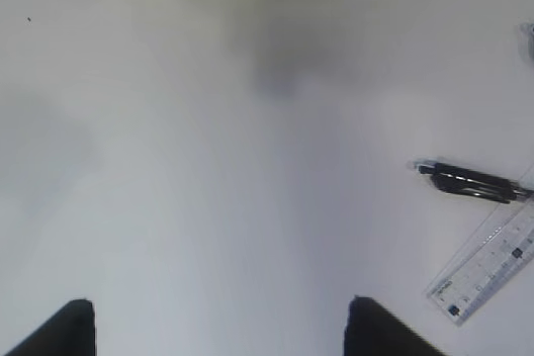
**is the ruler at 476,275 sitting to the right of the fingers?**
yes

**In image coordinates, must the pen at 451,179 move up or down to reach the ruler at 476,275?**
down

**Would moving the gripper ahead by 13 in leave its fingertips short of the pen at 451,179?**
no

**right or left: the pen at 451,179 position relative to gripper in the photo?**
right

